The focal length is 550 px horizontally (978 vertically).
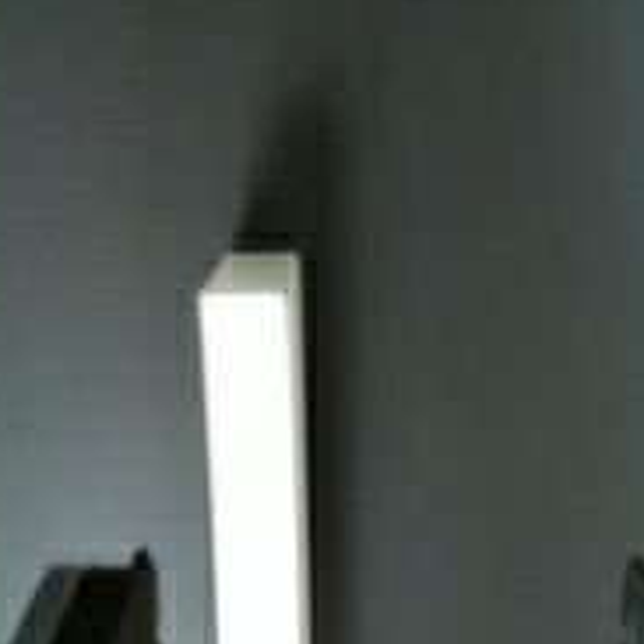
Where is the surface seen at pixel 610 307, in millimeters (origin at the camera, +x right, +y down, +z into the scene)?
(83, -2, 156)

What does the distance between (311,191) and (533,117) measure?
6.3 centimetres

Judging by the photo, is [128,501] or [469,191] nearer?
[469,191]

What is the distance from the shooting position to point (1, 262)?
6.60 inches

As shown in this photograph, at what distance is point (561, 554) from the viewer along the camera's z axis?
16.7 centimetres

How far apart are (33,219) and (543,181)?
0.478 ft

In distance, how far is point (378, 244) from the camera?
159mm

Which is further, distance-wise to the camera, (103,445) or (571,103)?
(103,445)

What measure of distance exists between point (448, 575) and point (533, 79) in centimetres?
8.6

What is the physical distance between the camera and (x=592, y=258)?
0.155 meters

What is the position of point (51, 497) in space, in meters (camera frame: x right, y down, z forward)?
(-0.083, 0.030, 0.177)

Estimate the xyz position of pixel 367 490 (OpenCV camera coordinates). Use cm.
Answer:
(1.4, 2.9, 16.9)

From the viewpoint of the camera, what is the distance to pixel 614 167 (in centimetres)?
15.1

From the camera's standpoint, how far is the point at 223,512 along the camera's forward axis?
0.465 feet

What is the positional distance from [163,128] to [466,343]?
0.093 m

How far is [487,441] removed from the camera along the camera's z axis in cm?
16.4

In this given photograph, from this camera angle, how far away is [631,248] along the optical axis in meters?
0.153

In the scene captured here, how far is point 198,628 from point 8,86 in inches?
4.16

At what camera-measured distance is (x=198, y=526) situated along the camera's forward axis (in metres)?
0.175

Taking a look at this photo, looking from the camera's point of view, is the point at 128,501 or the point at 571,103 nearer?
the point at 571,103

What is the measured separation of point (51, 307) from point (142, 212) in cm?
3.3
